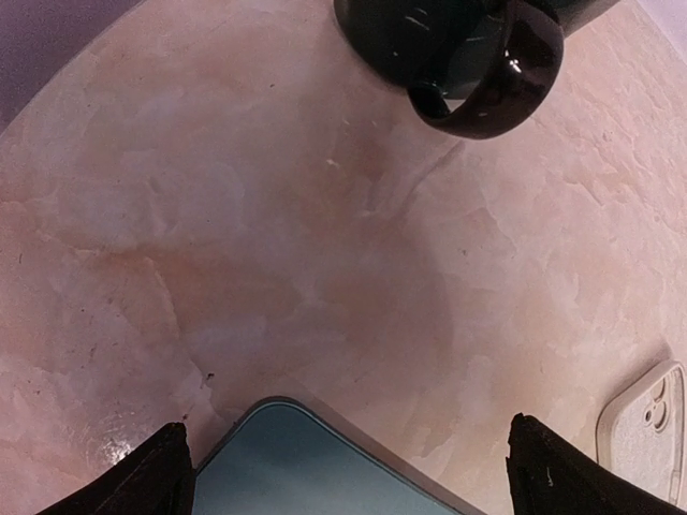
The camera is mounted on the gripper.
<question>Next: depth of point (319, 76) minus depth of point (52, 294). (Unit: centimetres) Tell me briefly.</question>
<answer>3cm farther.</answer>
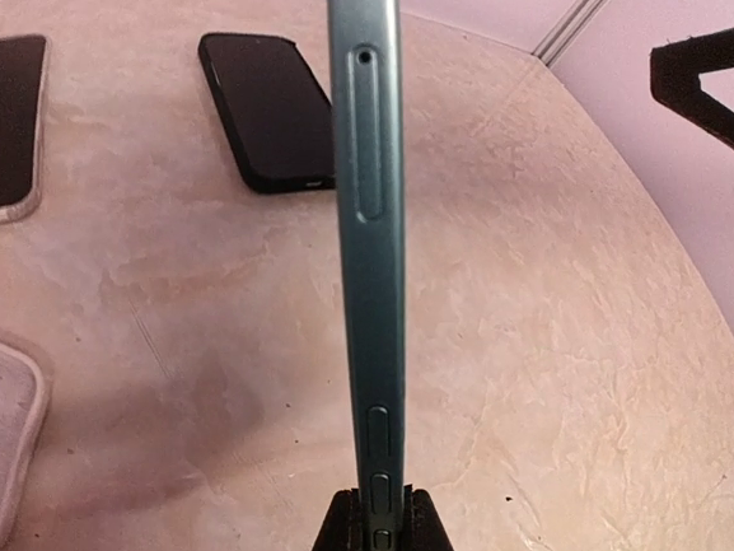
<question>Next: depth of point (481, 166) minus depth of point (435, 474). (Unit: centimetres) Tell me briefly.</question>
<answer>16cm farther.</answer>
